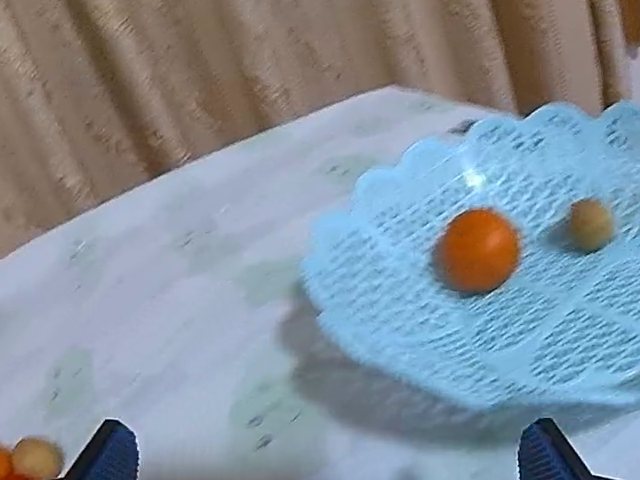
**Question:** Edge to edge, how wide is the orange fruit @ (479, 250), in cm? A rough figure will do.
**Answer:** approx. 4 centimeters

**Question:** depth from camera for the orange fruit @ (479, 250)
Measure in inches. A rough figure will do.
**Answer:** approx. 9 inches

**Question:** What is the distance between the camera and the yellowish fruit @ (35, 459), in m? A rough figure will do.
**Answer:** approx. 0.24 meters

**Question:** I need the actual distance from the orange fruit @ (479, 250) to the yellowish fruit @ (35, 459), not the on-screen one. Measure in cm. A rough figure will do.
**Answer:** approx. 24 centimeters

